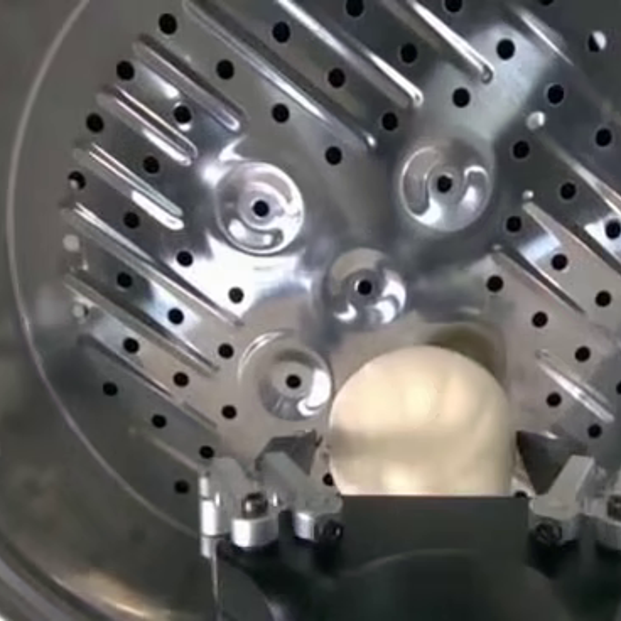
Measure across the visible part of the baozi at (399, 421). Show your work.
Physical size ~ 8.0 cm
Edges: (329, 421), (512, 421)
Size in the image = 512 - 329 = 183 px
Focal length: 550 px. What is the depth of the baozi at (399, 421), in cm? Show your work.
Depth = focal length * physical size / size in the image = 550 * 8.0 / 183 = 24.0 cm
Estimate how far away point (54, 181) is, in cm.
21.3
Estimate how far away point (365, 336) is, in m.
0.23
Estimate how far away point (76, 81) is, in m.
0.20
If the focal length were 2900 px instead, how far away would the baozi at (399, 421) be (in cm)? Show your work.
Depth = focal length * physical size / size in the image = 2900 * 8.0 / 183 = 126.8 cm
